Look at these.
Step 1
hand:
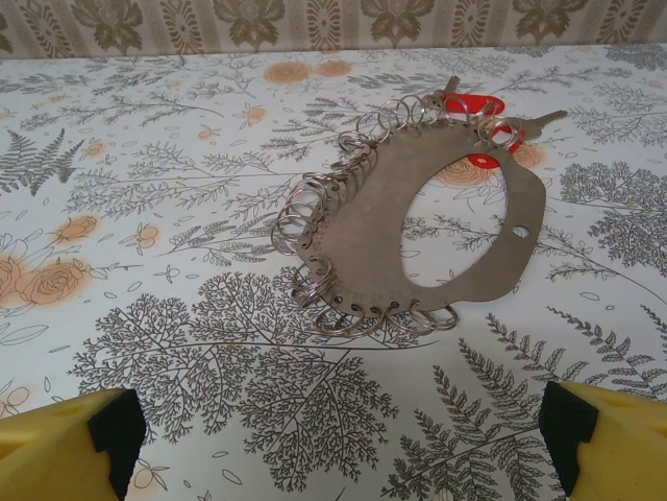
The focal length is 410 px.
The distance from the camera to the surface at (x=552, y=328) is 18.3 centimetres.
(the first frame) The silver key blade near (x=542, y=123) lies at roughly 28.6 centimetres from the camera.
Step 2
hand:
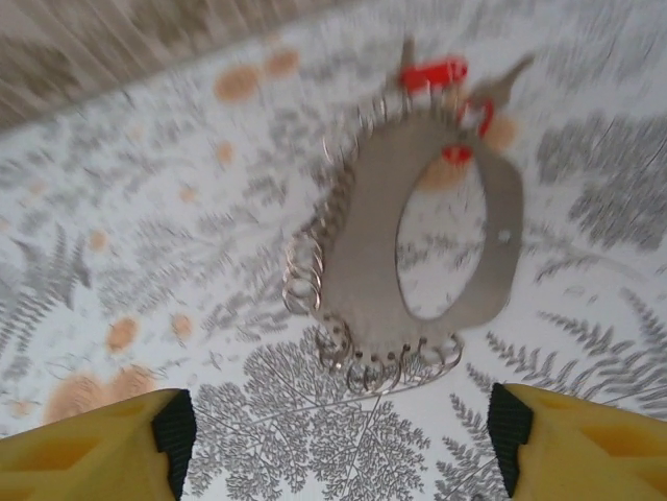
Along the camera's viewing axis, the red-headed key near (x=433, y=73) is 28.9 centimetres out.
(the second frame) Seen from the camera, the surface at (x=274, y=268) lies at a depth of 26.3 centimetres.
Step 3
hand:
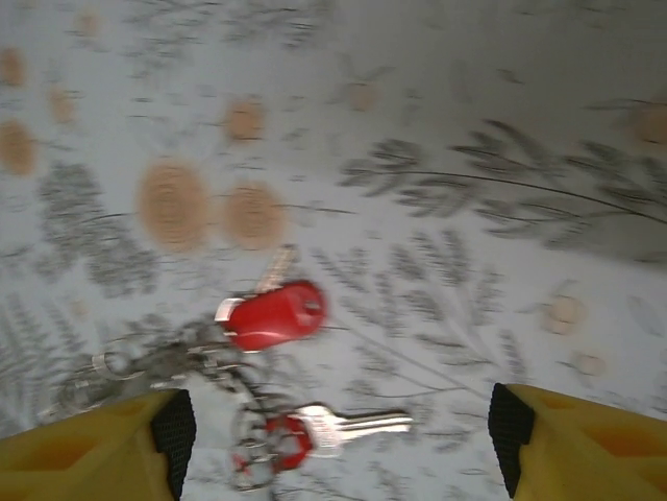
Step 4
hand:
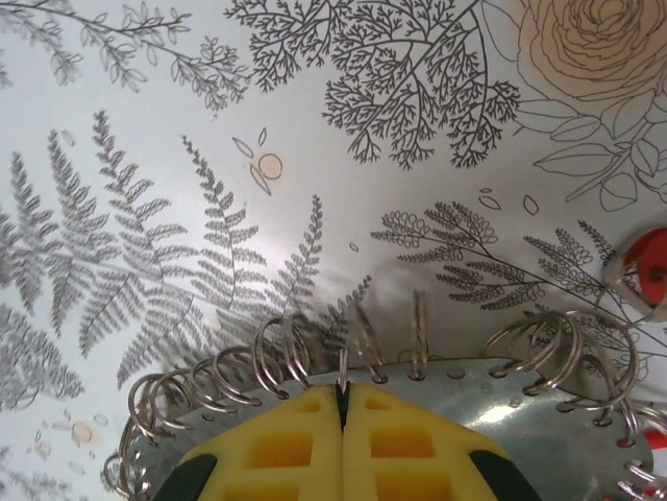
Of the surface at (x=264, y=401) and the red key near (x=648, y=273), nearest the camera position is the red key near (x=648, y=273).
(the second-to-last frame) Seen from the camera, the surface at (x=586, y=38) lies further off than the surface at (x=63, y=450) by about 4.6 centimetres.
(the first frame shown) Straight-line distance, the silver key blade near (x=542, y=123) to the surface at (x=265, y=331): 24.0 centimetres.
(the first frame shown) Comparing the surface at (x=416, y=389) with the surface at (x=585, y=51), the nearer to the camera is the surface at (x=416, y=389).
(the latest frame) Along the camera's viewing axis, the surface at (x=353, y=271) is 12.3 centimetres out.
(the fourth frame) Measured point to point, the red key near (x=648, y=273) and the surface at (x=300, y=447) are 9.8 centimetres apart.
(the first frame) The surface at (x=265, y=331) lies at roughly 18.9 centimetres from the camera.
